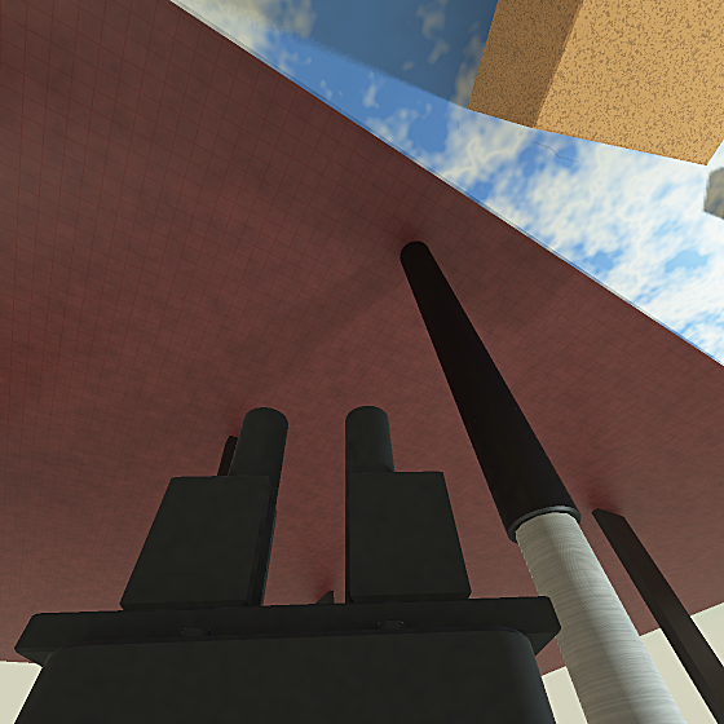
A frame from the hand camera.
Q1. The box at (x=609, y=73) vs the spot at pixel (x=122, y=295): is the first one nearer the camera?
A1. yep

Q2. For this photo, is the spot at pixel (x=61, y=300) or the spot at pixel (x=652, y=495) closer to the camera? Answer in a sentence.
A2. I'd say the spot at pixel (x=61, y=300).

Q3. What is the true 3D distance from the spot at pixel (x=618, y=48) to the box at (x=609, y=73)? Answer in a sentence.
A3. It comes to 0.7 cm.

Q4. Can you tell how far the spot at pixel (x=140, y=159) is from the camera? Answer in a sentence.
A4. That's 93.0 cm.

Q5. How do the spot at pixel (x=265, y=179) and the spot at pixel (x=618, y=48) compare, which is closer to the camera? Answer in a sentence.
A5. It looks like the spot at pixel (x=618, y=48) is nearer.

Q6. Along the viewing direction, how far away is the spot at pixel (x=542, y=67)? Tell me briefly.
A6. 13.9 cm from the camera.

